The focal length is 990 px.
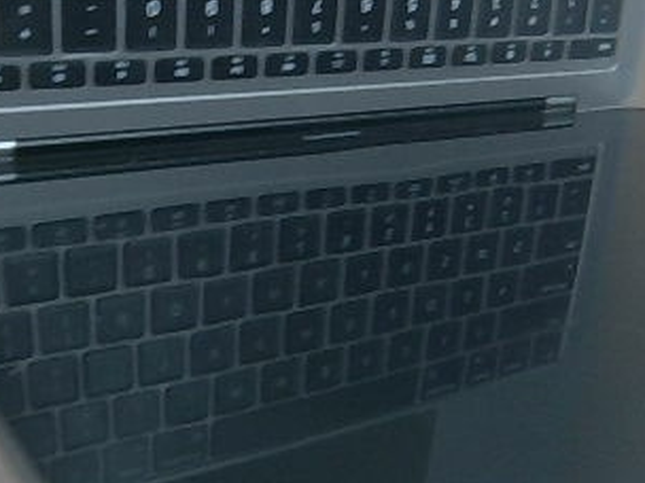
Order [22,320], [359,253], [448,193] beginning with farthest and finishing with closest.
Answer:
[448,193], [359,253], [22,320]

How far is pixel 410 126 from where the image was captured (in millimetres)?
345

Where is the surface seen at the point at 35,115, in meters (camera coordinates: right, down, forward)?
(-0.079, -0.035, 0.268)

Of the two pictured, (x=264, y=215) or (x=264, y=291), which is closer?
(x=264, y=291)

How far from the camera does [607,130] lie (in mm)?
369

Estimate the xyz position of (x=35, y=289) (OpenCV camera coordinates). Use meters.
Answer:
(-0.057, 0.009, 0.190)

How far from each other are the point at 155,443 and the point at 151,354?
0.028m

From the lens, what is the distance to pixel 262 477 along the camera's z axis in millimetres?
137

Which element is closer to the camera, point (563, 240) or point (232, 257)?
point (232, 257)

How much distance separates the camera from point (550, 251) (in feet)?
0.787

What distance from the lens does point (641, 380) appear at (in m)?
0.177

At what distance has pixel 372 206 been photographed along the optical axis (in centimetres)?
26.2

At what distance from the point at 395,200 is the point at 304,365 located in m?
0.108

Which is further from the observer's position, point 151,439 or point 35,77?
point 35,77

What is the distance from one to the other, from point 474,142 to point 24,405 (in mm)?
220

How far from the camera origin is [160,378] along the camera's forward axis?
6.33 inches

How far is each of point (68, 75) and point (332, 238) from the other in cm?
9.3

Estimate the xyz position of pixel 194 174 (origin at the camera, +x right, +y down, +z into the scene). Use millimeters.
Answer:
(-36, -19, 276)

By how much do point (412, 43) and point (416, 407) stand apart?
7.94 inches

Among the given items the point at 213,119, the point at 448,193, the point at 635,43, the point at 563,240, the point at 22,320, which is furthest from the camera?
the point at 635,43

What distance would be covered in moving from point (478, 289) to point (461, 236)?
3.5 cm

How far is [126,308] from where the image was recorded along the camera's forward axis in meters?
0.185

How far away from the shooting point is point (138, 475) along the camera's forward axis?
13.5 centimetres
